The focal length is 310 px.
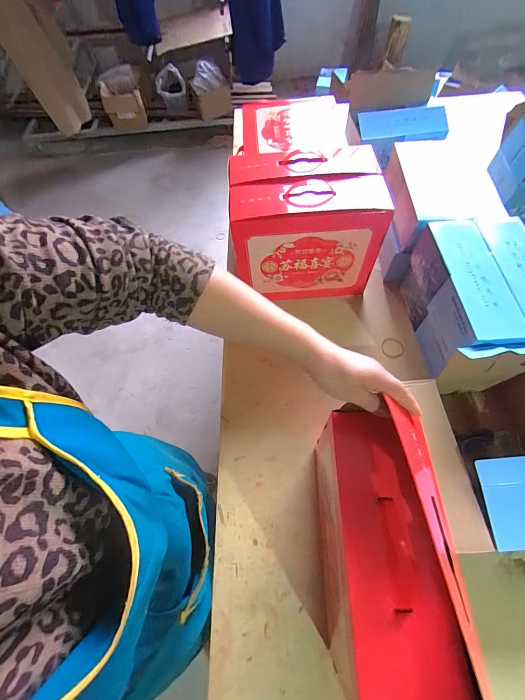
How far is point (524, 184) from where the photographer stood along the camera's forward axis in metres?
0.884

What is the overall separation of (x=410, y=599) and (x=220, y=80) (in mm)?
2811

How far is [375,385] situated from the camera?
0.364 metres

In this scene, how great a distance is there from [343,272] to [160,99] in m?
2.368

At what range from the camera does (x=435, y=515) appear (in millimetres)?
340

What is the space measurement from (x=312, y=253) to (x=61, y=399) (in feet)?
1.962

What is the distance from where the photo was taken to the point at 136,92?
201.7 centimetres

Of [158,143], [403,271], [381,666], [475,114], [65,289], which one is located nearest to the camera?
[65,289]

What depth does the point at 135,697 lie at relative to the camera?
36.4cm

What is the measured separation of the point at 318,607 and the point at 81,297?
25.12 inches

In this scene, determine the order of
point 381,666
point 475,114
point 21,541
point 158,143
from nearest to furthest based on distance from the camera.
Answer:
point 21,541 → point 381,666 → point 475,114 → point 158,143

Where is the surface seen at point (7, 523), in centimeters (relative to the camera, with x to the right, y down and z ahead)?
(-14.7, 9.9, 17.8)

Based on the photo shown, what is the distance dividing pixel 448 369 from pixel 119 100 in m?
2.698

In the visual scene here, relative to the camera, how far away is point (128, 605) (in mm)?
186

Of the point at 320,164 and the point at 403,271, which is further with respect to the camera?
the point at 403,271

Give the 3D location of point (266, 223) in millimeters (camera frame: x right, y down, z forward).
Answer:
(9, -262, 643)

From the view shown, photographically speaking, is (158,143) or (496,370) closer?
(496,370)

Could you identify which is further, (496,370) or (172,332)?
(172,332)

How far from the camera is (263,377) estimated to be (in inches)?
29.70

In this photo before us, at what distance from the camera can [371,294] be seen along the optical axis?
94.8 centimetres

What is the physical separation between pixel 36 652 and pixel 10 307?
0.214m

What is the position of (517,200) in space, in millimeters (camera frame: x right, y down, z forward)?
(762, -446, 925)

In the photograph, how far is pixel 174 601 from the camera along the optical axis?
39.5 centimetres
